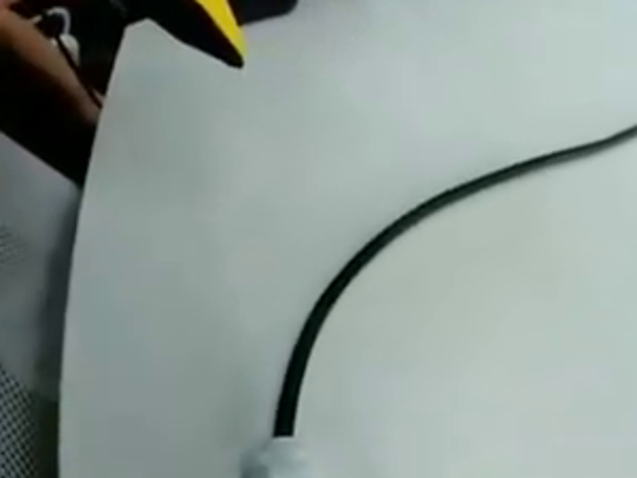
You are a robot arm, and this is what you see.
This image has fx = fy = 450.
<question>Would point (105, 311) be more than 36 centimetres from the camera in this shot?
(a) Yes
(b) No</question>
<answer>(b) No</answer>
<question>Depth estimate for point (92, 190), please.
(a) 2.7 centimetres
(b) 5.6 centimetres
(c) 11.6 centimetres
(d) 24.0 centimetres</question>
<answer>(d) 24.0 centimetres</answer>
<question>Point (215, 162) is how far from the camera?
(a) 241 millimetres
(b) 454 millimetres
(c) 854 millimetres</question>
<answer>(a) 241 millimetres</answer>
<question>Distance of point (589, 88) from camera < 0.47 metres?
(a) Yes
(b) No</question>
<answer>(a) Yes</answer>
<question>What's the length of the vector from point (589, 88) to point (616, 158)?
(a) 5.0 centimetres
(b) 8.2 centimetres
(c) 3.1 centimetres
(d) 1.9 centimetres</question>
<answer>(b) 8.2 centimetres</answer>
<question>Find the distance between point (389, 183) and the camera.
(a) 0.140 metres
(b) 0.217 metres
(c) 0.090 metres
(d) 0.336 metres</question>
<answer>(b) 0.217 metres</answer>
